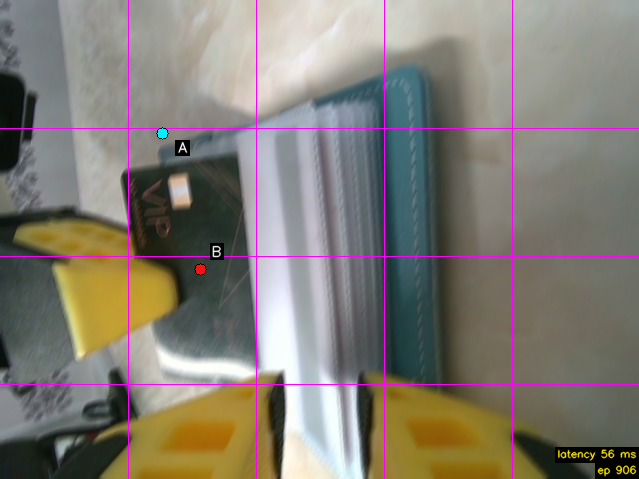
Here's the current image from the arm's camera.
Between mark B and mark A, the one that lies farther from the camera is mark A.
